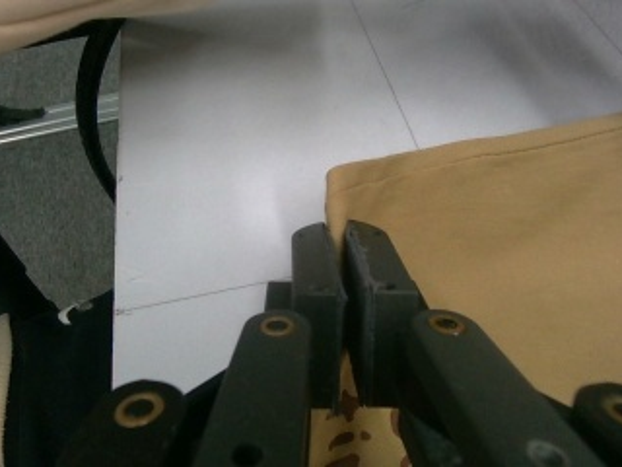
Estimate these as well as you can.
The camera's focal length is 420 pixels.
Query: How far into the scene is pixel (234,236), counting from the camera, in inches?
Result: 5.4 inches
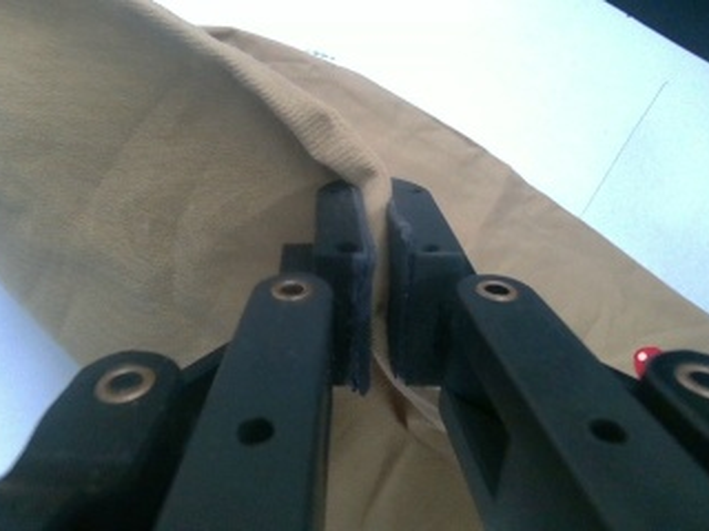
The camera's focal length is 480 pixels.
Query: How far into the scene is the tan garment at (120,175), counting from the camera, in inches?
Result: 6.0 inches
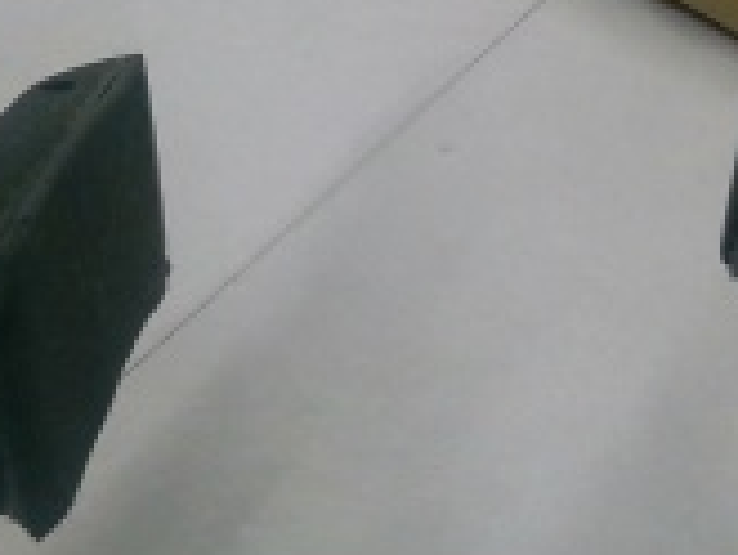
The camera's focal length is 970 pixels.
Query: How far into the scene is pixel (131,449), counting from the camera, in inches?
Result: 5.4 inches
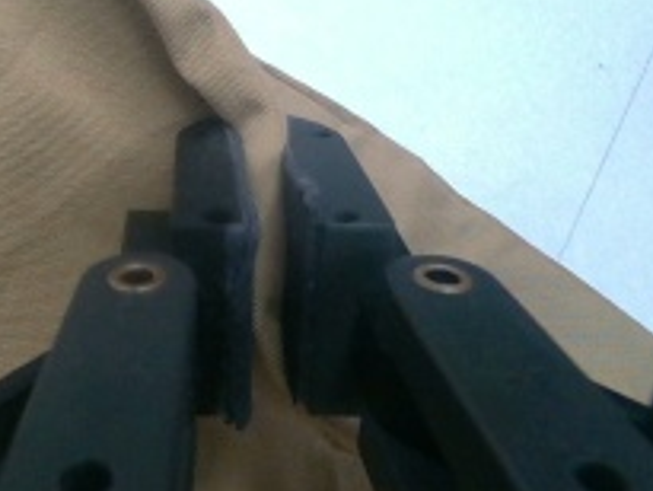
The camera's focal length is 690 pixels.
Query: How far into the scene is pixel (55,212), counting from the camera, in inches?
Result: 5.2 inches
